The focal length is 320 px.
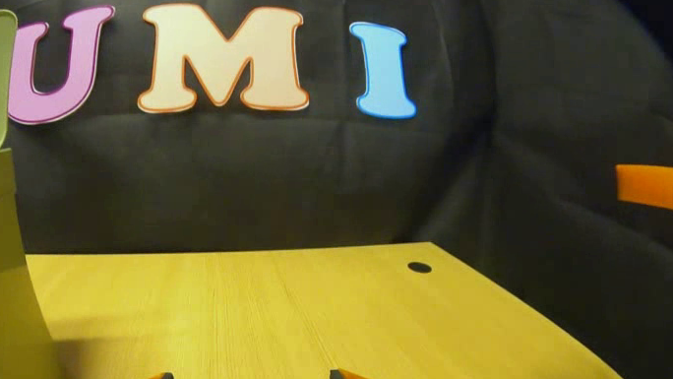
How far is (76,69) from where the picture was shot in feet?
1.420

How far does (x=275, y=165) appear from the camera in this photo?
643 mm

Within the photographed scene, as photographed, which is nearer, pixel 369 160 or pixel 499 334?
pixel 499 334

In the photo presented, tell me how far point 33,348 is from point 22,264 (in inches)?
3.58

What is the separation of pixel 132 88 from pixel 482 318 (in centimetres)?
79.6

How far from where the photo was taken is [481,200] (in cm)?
74.1

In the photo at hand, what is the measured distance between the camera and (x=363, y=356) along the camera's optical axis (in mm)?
339

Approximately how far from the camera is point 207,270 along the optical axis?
0.530 meters

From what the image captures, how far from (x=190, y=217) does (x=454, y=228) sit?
628mm

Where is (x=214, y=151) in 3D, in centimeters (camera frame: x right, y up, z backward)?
(-23.6, 9.3, -59.0)

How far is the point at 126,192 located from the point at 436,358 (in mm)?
646

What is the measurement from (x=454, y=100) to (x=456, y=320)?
0.584 metres

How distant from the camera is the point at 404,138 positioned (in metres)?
0.737

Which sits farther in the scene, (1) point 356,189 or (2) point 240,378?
(1) point 356,189

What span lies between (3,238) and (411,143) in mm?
762

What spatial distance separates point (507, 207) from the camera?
728 millimetres

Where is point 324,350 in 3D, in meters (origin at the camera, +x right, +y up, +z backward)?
(-0.005, -0.224, -0.344)

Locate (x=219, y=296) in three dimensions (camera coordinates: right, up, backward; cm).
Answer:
(-18.0, -19.1, -44.2)

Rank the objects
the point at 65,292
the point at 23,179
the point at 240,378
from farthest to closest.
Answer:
the point at 23,179
the point at 65,292
the point at 240,378

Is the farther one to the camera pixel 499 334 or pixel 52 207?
pixel 52 207

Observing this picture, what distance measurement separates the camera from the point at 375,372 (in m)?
0.310

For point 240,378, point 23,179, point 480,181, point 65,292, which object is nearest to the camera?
point 240,378

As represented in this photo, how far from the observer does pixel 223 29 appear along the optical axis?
1.794ft
